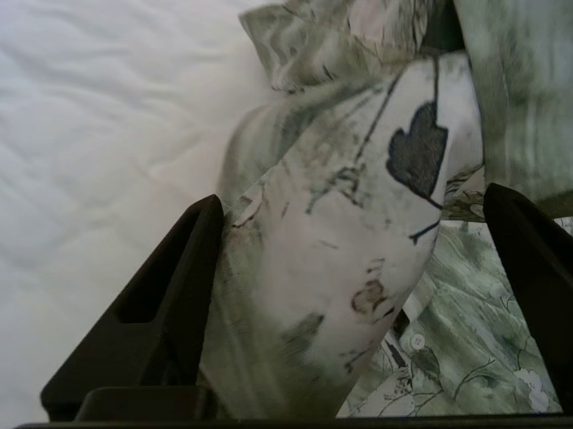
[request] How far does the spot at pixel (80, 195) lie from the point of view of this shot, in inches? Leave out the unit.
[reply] 12.7
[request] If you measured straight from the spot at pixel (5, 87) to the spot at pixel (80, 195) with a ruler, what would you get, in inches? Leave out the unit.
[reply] 4.7
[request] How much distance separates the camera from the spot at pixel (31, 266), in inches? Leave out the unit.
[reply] 11.7
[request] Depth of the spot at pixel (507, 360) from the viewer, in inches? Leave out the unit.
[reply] 12.6
